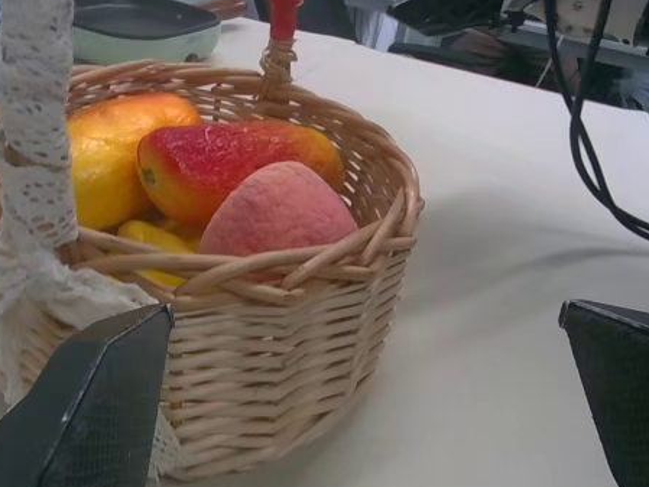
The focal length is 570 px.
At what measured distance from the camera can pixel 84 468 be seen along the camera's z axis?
62 mm

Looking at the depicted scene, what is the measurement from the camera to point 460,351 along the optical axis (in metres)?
0.287

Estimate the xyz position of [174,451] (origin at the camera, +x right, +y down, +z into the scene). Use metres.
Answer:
(-0.048, 0.067, 0.176)

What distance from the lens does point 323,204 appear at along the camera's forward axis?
0.692 ft

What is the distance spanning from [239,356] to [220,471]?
0.057 metres

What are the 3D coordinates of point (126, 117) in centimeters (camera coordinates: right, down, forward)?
(-9.2, -5.8, 26.5)

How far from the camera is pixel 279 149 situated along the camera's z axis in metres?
0.258

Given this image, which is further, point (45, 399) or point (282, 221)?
point (282, 221)

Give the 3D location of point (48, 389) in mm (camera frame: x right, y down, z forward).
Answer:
(-33, 18, 66)

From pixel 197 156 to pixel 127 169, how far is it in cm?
3.4

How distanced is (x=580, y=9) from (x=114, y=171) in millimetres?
279

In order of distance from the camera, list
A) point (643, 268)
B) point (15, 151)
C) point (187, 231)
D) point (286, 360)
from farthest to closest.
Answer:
point (643, 268) > point (187, 231) > point (286, 360) > point (15, 151)

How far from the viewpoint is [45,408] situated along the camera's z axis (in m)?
0.063

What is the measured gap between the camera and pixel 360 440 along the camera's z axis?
0.233m

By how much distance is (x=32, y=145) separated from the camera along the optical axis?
12.7 centimetres

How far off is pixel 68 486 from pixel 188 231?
200 mm

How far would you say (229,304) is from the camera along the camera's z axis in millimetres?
154

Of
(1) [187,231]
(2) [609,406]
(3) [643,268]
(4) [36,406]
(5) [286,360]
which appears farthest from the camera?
(3) [643,268]

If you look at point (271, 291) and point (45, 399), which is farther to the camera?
point (271, 291)

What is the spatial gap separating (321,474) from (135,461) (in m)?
0.150

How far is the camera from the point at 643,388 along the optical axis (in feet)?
0.258

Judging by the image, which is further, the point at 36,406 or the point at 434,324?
the point at 434,324
